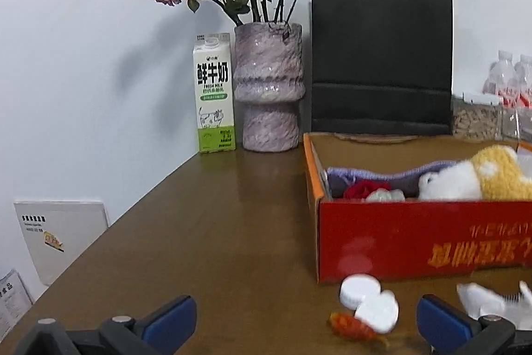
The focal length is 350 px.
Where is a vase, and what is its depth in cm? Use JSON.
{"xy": [267, 78], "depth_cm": 56.6}
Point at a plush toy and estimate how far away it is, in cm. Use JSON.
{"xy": [494, 175], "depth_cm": 29.9}
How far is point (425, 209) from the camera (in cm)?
23.5
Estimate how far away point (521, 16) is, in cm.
57.3
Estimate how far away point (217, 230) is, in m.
0.353
